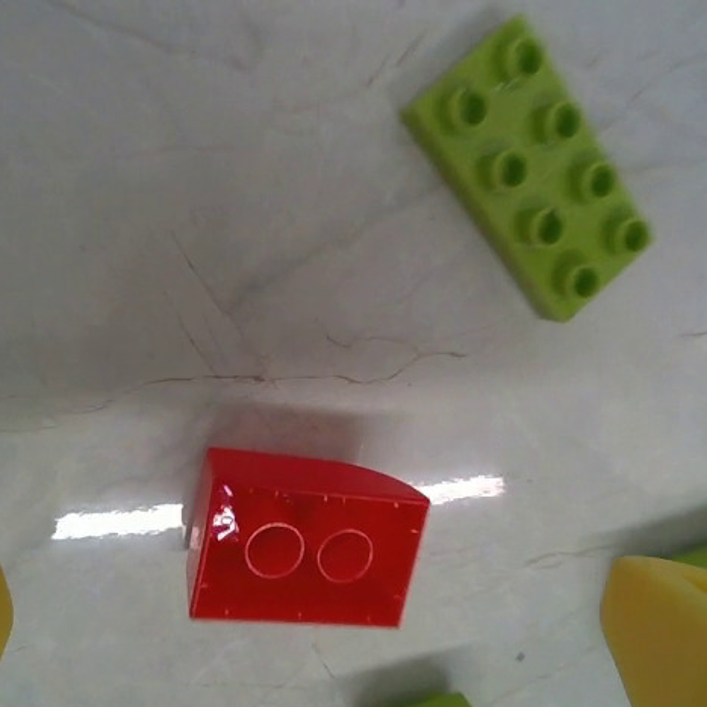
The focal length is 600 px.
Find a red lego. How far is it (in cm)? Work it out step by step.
Location: (300, 541)
Endpoints: (298, 621), (316, 460)
Size in pixels = √((316 − 298)² + (621 − 460)²) = 162 px
Actual size ≈ 3.5 cm
Depth = focal length × actual size / size in pixels = 600 × 3.5 / 162 = 13.0 cm
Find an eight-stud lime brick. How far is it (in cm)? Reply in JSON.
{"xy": [498, 124], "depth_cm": 13.0}
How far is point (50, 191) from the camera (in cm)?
12.1
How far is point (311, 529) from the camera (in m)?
0.126
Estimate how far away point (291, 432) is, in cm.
14.4
